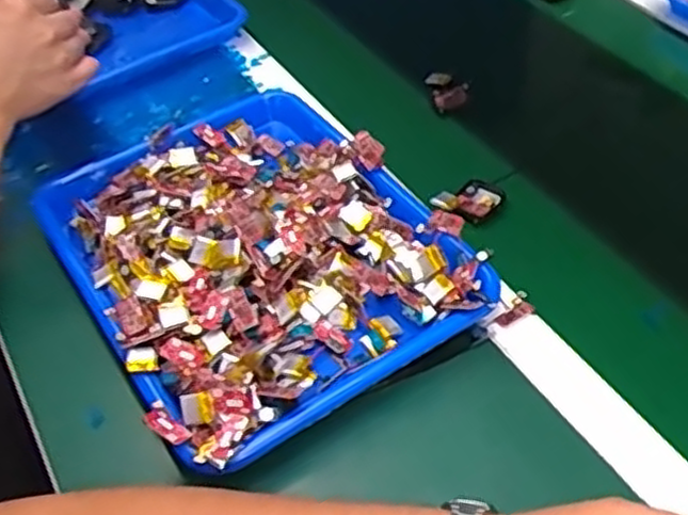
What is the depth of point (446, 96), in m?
0.780
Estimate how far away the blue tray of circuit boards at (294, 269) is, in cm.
61.4
